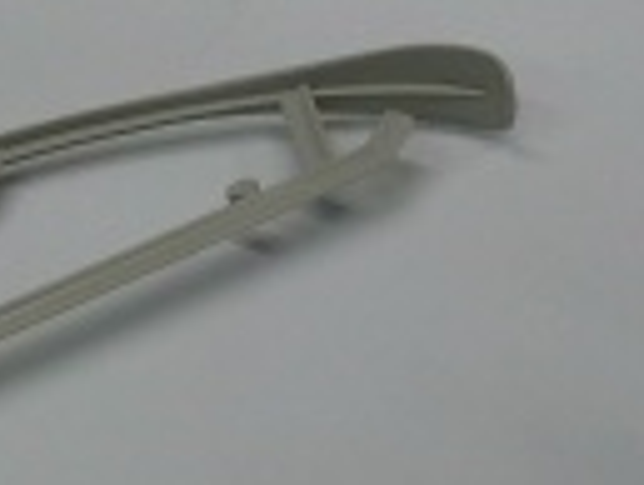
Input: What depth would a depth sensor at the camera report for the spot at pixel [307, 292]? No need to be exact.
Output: about 0.30 m
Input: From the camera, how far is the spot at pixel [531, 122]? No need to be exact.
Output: about 0.36 m
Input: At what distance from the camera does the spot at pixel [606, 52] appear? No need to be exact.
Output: about 0.39 m
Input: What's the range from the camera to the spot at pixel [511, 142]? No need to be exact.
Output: about 0.35 m
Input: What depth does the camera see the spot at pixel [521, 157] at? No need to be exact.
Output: about 0.34 m
